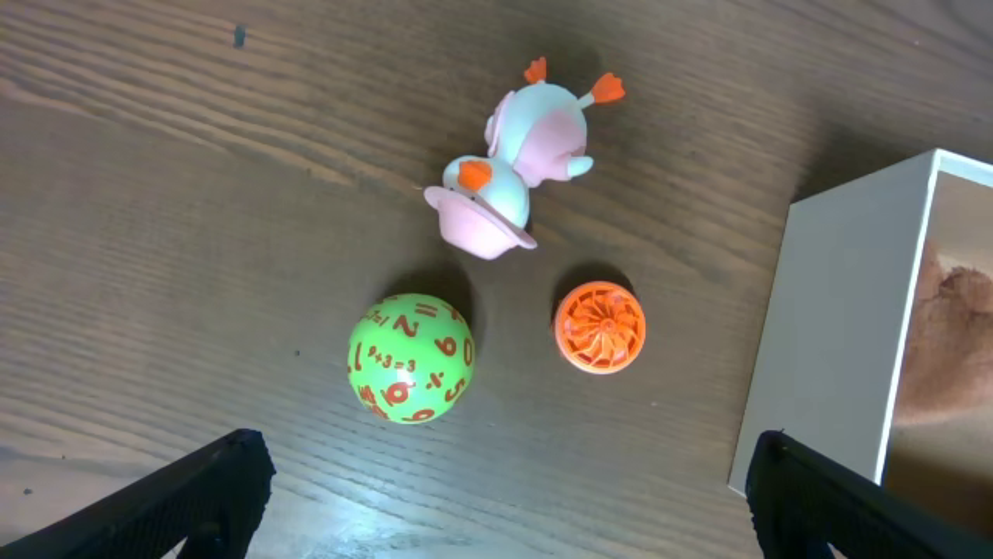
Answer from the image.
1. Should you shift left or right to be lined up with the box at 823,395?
right
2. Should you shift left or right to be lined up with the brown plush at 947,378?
right
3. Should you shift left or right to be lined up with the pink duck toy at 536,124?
right
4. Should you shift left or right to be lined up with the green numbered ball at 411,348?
left
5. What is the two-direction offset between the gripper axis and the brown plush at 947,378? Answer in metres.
0.241 metres right, then 0.093 metres down
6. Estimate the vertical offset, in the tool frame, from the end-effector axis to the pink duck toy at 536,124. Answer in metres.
0.028 metres up
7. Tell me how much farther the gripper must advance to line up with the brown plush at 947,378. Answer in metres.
0.148 metres
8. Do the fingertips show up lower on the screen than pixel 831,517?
no
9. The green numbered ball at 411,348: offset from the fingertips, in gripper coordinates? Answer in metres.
0.040 metres left, then 0.058 metres down, then 0.123 metres forward
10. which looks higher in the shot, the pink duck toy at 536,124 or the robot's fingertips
the pink duck toy at 536,124
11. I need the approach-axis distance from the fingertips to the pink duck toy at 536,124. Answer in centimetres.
20.5 centimetres
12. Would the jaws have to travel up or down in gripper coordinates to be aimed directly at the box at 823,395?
down
